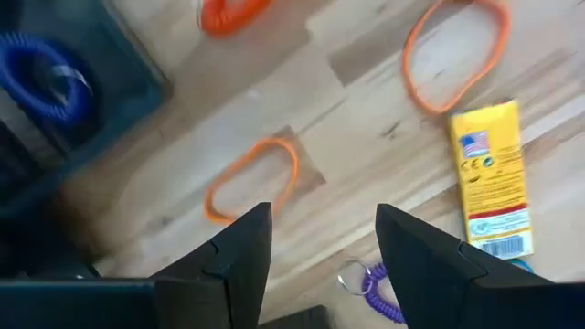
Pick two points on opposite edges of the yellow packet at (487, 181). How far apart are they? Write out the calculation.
Real size ≈ 3.7 cm
Endpoints: (459, 185), (525, 178)
Size in pixels = √((525 - 459)² + (185 - 178)²) = 66 px
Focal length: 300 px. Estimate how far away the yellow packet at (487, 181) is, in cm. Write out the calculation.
Depth = focal length × real size / size in pixels = 300 × 3.7 / 66 = 16.8 cm
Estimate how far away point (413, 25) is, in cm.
16.7
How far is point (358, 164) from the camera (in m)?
0.187
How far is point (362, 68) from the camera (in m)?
0.174
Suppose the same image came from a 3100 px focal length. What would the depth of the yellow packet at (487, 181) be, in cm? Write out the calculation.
Depth = focal length × real size / size in pixels = 3100 × 3.7 / 66 = 173.8 cm
